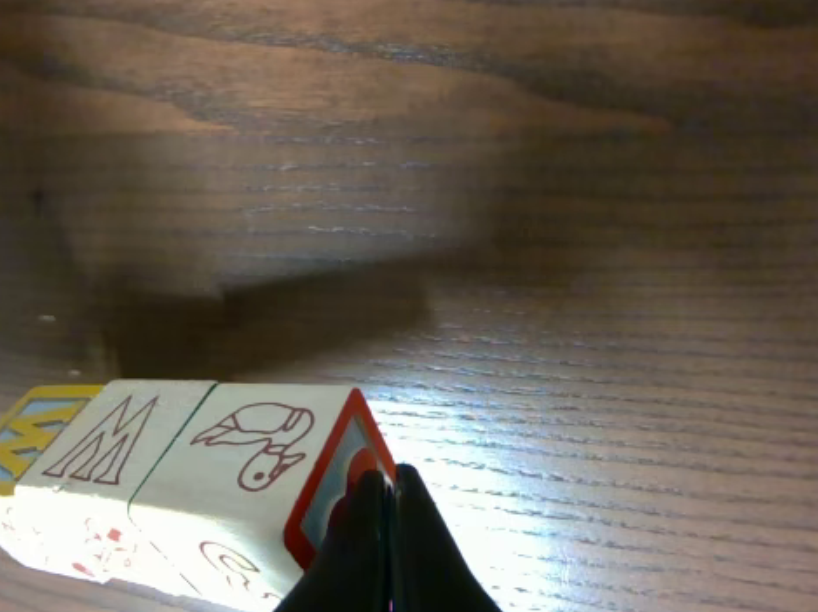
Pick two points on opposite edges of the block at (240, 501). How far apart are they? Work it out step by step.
True size ≈ 4.2 cm
Opposite edges: (178, 569), (345, 387)
Size in pixels = √((345 - 178)² + (569 - 387)²) = 247 px
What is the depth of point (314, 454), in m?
0.089
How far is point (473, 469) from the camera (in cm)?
14.1
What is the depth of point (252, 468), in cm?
9.0
